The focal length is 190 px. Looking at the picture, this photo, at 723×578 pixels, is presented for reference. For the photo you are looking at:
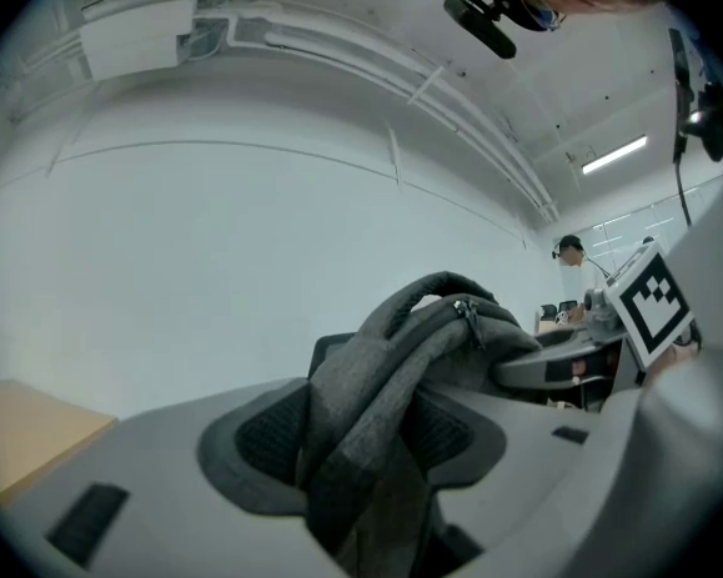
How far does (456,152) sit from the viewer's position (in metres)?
1.907

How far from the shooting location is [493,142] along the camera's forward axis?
1.392 m

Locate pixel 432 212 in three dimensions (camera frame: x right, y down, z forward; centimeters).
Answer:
(54.3, -57.9, 134.0)

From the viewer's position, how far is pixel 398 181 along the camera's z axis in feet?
4.077

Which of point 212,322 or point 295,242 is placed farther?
point 295,242

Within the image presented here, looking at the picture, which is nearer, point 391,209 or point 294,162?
point 294,162

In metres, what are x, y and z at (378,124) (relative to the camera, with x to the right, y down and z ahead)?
(0.163, -1.428, 1.331)

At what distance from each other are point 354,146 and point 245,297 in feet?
3.914

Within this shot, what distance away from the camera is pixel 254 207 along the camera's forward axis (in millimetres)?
759

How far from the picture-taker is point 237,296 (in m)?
0.668

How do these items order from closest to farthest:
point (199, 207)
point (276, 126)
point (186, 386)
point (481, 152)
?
point (186, 386) → point (199, 207) → point (276, 126) → point (481, 152)

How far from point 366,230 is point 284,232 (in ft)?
1.447

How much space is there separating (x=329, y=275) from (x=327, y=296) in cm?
10.1

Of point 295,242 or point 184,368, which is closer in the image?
point 184,368

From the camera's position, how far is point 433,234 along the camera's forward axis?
1.285 meters

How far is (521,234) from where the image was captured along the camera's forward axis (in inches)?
95.90

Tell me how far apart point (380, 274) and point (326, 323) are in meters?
0.391

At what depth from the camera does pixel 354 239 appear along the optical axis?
0.967 meters

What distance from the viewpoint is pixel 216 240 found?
0.662m

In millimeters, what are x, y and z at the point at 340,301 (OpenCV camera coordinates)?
(-98, 58, 866)

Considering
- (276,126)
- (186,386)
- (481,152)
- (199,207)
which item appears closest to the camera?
(186,386)

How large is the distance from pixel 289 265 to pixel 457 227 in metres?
1.375

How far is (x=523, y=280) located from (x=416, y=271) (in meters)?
2.038
